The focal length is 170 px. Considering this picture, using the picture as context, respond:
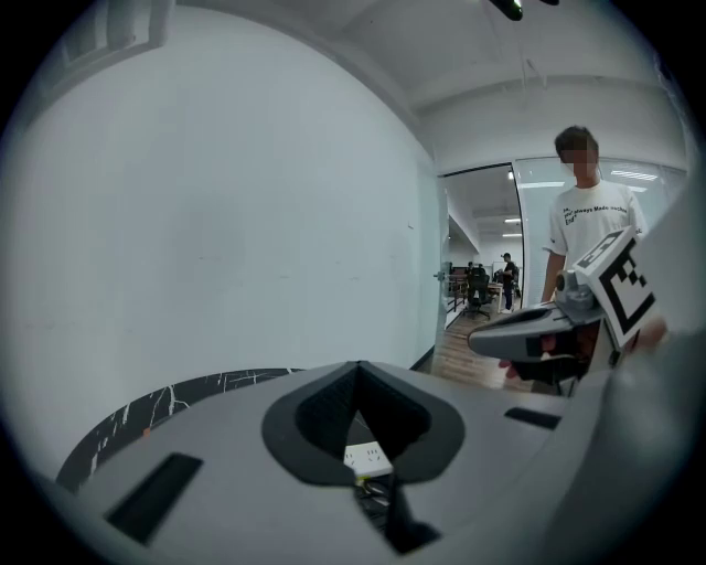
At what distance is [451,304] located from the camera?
3695mm

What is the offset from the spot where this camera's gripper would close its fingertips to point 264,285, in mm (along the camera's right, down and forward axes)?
(-327, -46, 445)

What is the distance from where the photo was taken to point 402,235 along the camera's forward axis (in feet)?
3.917

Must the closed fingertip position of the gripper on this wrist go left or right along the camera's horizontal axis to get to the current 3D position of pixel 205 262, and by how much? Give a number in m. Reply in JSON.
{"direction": "left", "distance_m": 0.465}

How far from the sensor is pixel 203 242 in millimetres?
405

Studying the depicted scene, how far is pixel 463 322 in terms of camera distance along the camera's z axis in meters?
2.999

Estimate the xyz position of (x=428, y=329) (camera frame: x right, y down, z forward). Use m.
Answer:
(0.833, 0.510, 1.710)

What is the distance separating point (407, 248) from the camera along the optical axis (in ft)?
4.130

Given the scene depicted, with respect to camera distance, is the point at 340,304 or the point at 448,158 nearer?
the point at 340,304

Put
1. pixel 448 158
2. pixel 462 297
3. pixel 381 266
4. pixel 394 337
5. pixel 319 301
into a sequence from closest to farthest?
pixel 319 301 → pixel 381 266 → pixel 394 337 → pixel 448 158 → pixel 462 297

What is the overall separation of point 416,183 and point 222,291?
166.1 cm

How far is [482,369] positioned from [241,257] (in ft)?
7.712

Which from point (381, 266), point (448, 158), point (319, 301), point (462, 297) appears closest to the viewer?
point (319, 301)

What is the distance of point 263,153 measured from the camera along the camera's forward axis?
496 millimetres

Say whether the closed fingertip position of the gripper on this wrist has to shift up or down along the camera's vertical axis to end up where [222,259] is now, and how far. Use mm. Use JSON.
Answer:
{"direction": "up", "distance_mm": 129}

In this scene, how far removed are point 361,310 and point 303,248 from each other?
46.5 cm

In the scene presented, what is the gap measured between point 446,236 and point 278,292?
1.975 meters

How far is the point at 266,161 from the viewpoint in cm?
51.1

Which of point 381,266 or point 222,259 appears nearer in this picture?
point 222,259

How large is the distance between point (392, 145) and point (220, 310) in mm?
1545

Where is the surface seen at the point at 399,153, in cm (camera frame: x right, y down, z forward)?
(39.4, -109.2, 116.5)

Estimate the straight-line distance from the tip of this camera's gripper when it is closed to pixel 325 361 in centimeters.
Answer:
73.7

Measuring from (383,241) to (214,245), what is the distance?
885 millimetres

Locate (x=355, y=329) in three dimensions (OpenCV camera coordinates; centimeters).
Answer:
(1.5, 25.4, 89.5)

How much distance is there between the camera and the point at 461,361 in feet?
5.605

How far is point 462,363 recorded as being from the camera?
5.462 ft

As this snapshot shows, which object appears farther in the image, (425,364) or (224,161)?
(425,364)
